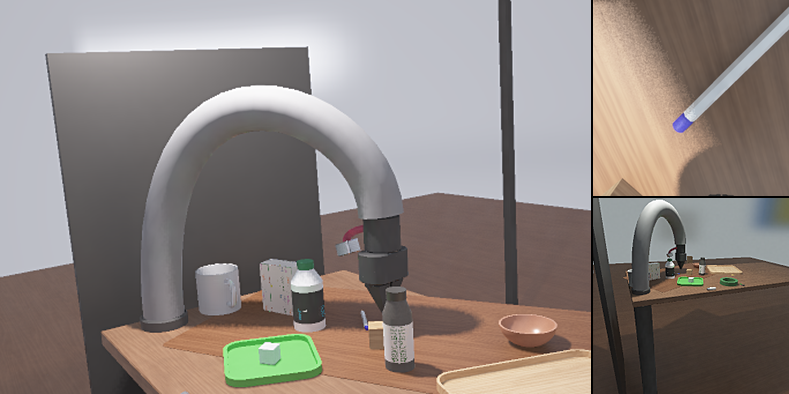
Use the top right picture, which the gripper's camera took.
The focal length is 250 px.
In the comparison between the spot at column 654, row 166 and the pencil @ column 747, row 58, the closer to the camera is the pencil @ column 747, row 58.
Relative to the camera, the spot at column 609, row 92 sits at a depth of thirteen centimetres.
The depth of the spot at column 676, row 159 is fourteen centimetres.
